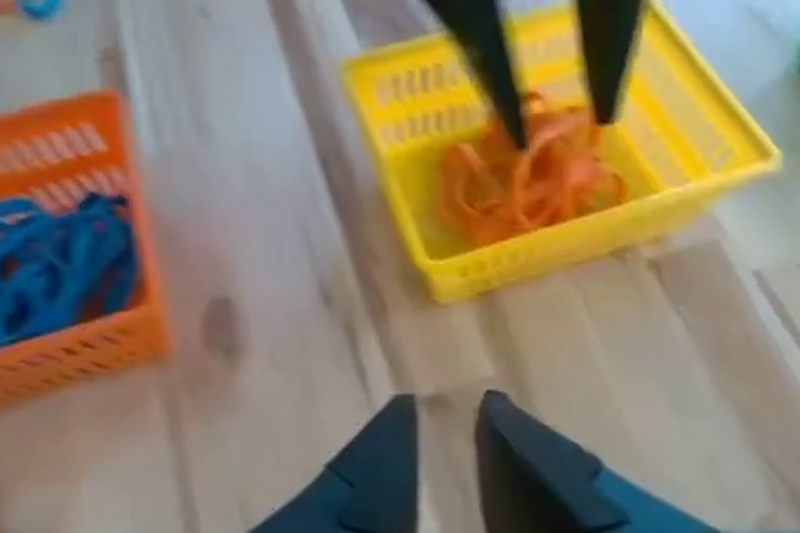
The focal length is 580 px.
If the image centre were the origin and the x-axis pointed left, would the orange basket seen at (x=46, y=153)'s x value be negative or positive? positive
Should a rope on the orange basket seen at (x=46, y=153) be pulled rightwards to centre it in the frame? yes
